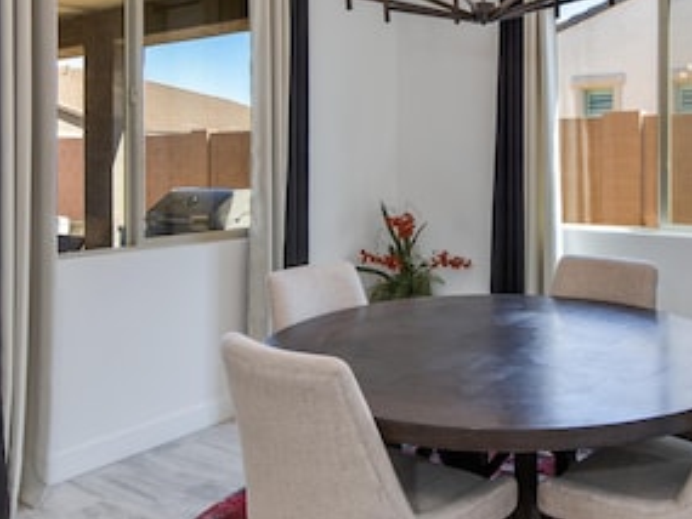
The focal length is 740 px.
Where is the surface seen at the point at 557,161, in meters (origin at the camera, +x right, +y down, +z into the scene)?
(1.17, -0.55, 3.95)

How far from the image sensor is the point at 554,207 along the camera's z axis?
3.93m

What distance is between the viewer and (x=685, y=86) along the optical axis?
363 cm

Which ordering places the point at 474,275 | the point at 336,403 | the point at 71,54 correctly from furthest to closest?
the point at 474,275, the point at 71,54, the point at 336,403

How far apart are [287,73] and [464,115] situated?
119 centimetres

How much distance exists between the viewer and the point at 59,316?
10.9 feet

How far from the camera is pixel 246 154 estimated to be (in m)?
3.91

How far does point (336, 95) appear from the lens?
172 inches

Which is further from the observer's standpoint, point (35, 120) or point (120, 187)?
point (120, 187)

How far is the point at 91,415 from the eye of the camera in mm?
3475

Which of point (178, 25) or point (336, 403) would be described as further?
point (178, 25)

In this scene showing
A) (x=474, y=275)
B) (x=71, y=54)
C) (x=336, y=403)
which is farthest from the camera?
(x=474, y=275)

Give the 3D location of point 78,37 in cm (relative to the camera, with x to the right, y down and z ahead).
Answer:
(-117, -100, 343)

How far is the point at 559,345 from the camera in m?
2.24

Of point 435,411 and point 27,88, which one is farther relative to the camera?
point 27,88

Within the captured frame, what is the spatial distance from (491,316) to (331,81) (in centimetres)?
219

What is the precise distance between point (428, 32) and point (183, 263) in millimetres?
2093

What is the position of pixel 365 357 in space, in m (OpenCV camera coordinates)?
(0.07, 0.28, 2.19)

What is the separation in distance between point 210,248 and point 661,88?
250cm

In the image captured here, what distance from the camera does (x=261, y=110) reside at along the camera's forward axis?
378 centimetres

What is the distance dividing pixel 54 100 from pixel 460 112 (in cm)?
234

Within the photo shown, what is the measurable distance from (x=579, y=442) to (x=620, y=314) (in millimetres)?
1173

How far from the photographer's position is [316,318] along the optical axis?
2.72m
